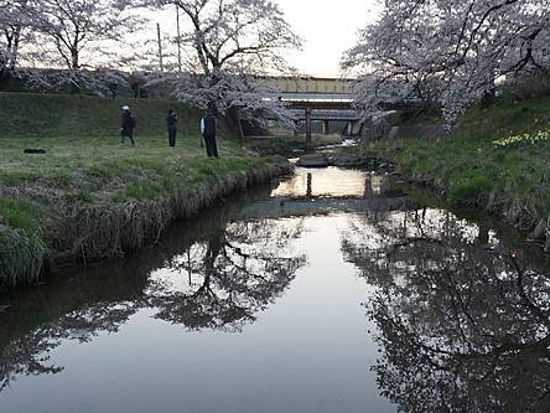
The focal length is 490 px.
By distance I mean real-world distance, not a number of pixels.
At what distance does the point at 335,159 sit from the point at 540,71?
10.1 m

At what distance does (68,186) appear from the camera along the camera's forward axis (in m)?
8.38

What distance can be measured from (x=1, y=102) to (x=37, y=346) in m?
23.3

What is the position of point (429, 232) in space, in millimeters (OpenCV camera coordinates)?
(2999, 505, 9429)

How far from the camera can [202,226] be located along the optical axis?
34.2ft

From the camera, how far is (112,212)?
7809mm

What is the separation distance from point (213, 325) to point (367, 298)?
1.99 m

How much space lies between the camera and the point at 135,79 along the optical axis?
110ft

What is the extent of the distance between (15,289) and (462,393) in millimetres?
5304

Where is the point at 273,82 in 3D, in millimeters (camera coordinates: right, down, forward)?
(-105, -8507, 33952)

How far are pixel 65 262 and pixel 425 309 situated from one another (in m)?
5.07

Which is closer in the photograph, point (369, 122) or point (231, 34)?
point (231, 34)

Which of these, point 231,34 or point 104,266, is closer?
point 104,266

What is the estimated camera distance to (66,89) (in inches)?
1219

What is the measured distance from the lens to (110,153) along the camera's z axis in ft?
45.9

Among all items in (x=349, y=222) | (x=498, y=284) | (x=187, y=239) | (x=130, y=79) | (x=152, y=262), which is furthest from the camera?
(x=130, y=79)

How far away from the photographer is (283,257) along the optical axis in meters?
8.42

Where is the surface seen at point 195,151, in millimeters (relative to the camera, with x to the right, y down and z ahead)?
(-2757, -1890, 17278)

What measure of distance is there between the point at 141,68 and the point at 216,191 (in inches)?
888

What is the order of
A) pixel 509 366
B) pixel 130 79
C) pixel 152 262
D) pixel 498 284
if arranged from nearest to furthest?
pixel 509 366 → pixel 498 284 → pixel 152 262 → pixel 130 79

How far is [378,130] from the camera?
35.6 m

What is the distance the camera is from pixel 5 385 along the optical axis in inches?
176

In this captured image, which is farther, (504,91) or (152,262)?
(504,91)
